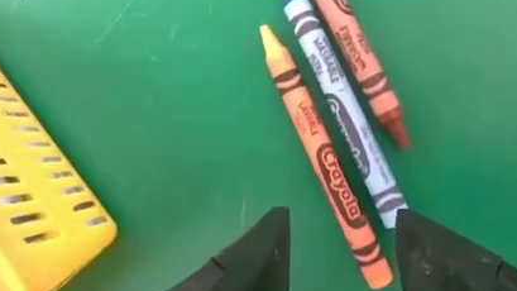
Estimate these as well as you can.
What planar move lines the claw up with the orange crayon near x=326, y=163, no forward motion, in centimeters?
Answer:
0.4cm to the left / 0.8cm up
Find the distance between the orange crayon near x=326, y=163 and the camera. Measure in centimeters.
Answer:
about 13.0cm
